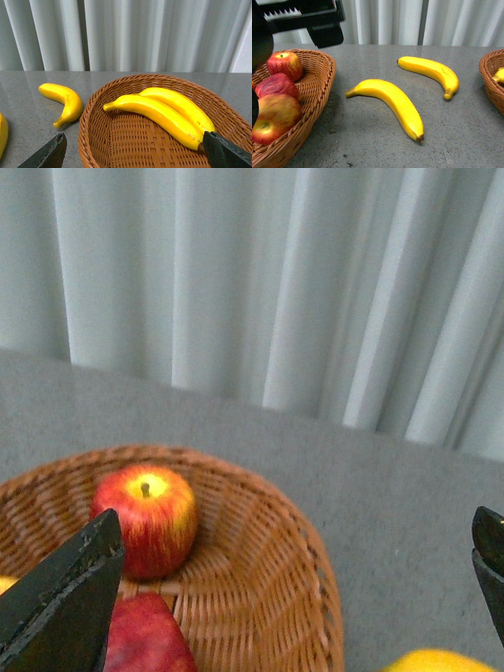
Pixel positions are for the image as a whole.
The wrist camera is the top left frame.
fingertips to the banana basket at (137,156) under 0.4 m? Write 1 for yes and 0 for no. 1
